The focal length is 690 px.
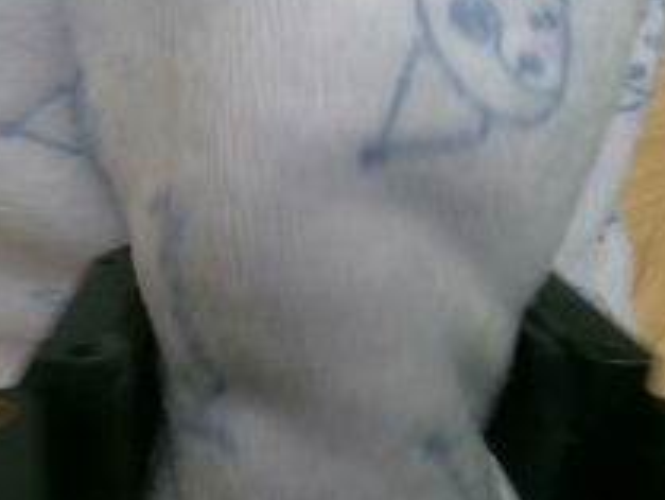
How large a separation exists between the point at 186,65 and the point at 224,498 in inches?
1.98

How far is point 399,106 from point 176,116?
0.082 ft

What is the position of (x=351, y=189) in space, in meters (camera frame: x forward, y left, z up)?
(0.077, -0.002, 0.006)

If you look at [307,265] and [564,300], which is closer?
[307,265]

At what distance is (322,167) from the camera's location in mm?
75

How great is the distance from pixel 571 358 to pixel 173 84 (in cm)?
5.6

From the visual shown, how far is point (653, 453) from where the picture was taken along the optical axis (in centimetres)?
7.7

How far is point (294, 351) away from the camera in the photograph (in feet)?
0.25

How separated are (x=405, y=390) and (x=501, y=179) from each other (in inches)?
1.03

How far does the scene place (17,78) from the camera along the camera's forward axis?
0.11 metres

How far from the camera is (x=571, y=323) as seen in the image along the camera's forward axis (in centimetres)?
9.0

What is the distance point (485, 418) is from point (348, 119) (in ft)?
0.15

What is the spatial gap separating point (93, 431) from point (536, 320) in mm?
56

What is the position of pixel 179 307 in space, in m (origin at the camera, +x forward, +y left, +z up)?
(0.080, 0.018, -0.007)

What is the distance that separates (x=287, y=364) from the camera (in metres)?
0.08

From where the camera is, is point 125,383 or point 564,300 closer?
point 125,383

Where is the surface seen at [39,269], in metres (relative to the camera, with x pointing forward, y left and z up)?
(0.122, 0.054, -0.003)

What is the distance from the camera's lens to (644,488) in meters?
0.08

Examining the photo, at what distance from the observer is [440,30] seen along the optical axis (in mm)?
79

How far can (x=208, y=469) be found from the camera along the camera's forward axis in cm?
7.9
